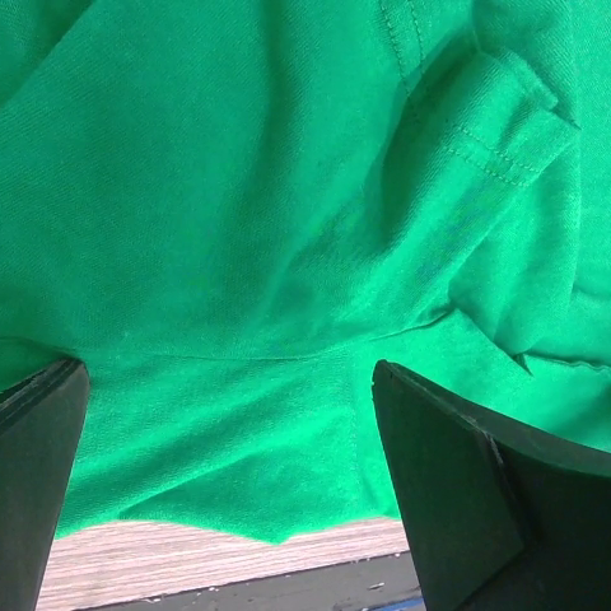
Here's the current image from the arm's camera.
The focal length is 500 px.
Question: Is my end effector aligned on the green cloth @ (231, 203) inside 4.7 centimeters?
A. No B. Yes
Answer: B. Yes

Question: What is the forward (approach-axis) distance from the jaw tips to the green cloth @ (231, 203)?
A. 1.8 centimeters B. 0.9 centimeters C. 0.5 centimeters D. 3.6 centimeters
Answer: D. 3.6 centimeters

